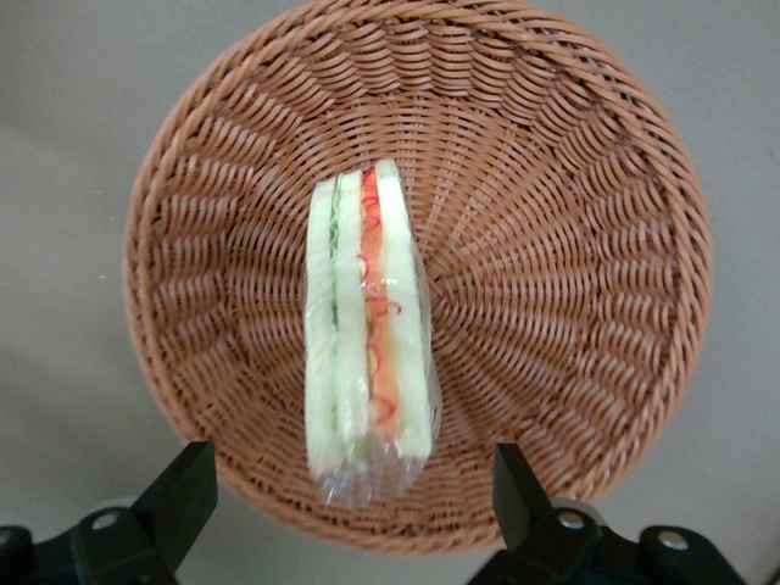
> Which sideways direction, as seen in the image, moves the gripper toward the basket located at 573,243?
Right.
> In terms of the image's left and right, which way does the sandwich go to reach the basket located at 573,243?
Right.
